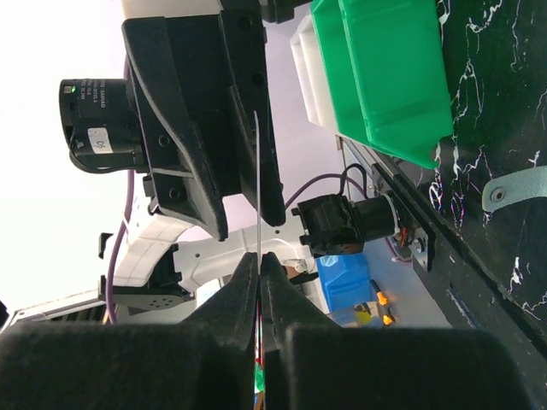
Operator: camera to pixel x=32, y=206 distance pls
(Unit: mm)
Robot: Its depth is about 800 mm.
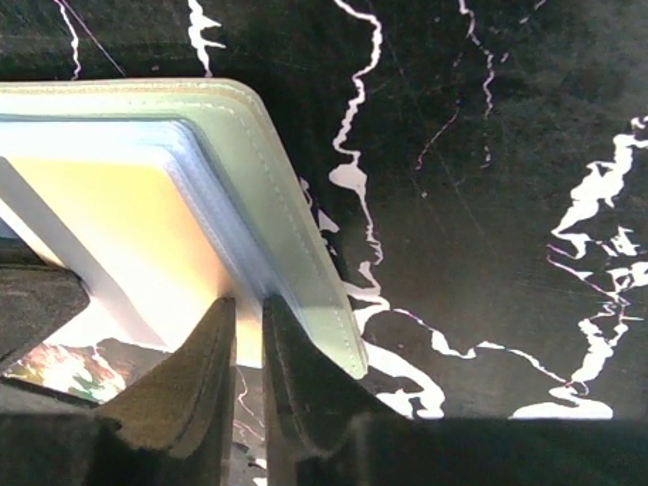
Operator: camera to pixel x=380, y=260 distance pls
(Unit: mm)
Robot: Its depth is about 132 mm.
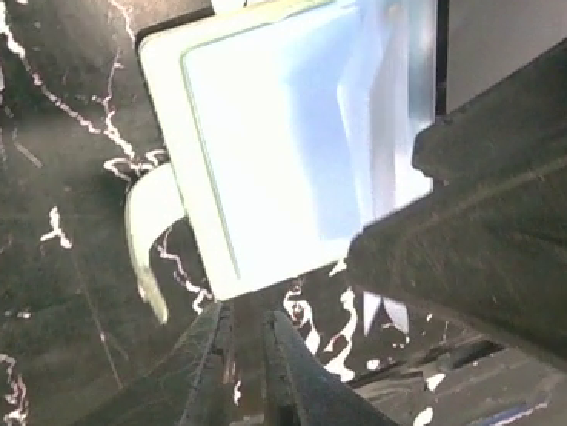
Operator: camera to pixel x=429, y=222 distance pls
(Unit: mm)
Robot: Its depth is about 139 mm.
